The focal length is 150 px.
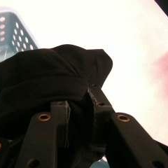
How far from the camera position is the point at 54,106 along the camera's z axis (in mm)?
83

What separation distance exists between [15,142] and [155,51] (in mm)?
542

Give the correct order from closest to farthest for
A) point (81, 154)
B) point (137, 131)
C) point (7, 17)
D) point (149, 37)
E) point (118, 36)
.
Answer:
1. point (137, 131)
2. point (81, 154)
3. point (7, 17)
4. point (118, 36)
5. point (149, 37)

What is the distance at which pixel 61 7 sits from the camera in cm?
39.7

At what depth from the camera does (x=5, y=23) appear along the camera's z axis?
23.1 cm

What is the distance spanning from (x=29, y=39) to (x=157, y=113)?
36.3 cm

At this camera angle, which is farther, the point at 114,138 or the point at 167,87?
the point at 167,87

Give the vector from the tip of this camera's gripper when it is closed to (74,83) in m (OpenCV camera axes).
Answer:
(0.001, -0.007, -0.017)

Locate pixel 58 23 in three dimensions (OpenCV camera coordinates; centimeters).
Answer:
(-6.4, -15.1, 37.2)

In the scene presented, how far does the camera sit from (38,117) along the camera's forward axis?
0.071 metres

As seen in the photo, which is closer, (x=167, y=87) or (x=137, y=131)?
(x=137, y=131)

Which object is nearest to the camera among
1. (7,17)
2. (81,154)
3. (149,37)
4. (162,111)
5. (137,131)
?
(137,131)

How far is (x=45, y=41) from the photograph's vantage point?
0.335m

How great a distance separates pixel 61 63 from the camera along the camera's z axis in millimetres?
107

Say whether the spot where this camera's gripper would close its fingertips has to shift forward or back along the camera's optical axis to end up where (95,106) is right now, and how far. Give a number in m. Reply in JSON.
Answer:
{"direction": "back", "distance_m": 0.030}

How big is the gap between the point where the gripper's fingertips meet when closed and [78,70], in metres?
0.018

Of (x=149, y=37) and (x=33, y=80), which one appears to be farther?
(x=149, y=37)

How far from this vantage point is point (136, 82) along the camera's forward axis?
16.88 inches

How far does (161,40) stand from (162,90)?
0.663ft

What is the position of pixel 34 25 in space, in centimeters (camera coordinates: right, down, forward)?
(-11.4, -13.5, 33.6)

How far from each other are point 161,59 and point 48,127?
0.533 meters

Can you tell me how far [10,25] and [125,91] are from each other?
0.298 meters

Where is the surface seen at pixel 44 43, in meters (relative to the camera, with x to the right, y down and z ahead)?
(-0.089, -0.091, 0.331)

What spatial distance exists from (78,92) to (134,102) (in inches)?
13.03

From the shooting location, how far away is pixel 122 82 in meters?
0.403

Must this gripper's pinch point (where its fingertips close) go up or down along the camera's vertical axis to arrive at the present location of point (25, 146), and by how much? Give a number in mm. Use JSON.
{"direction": "down", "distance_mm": 16}

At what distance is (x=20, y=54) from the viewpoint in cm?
11.0
